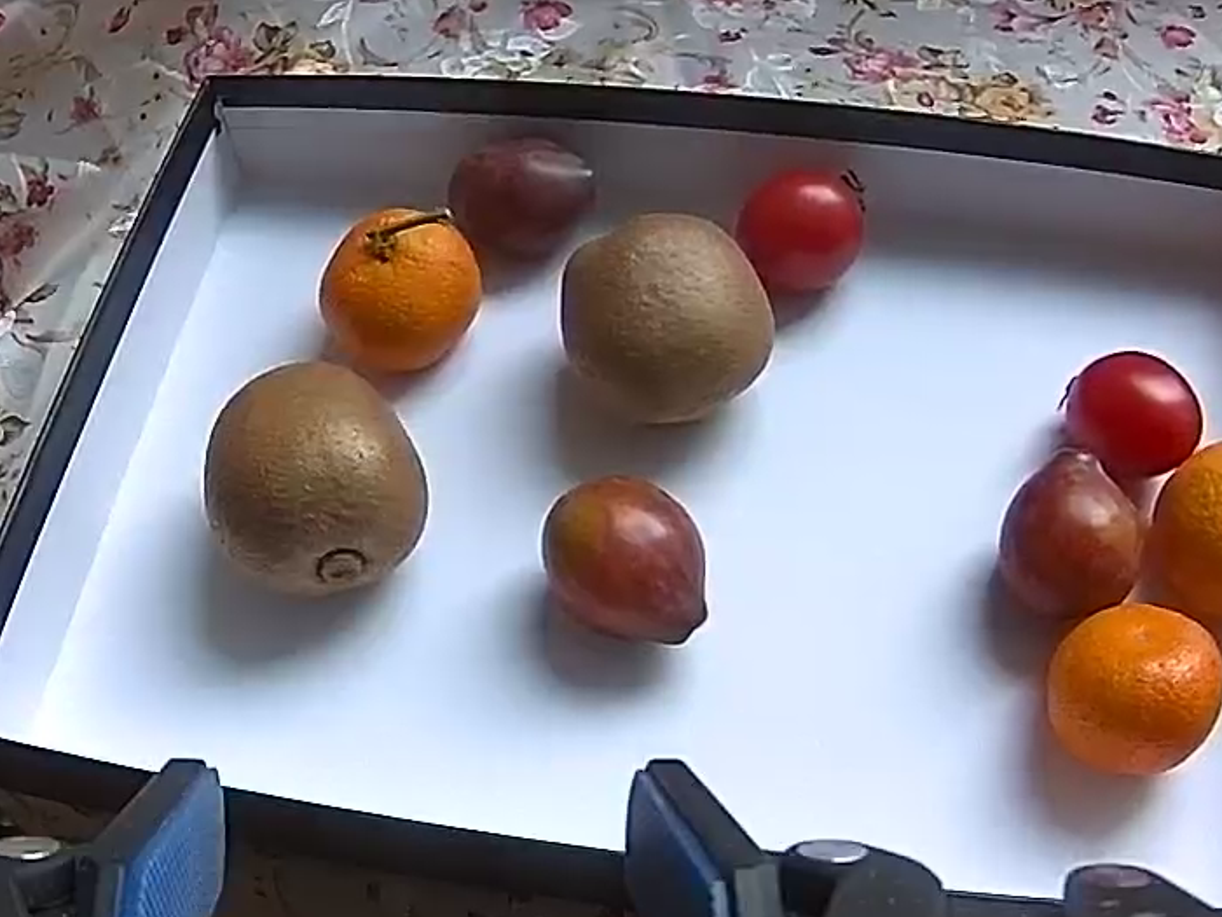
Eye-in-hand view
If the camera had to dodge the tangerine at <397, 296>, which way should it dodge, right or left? Right
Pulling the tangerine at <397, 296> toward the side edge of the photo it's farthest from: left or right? Right
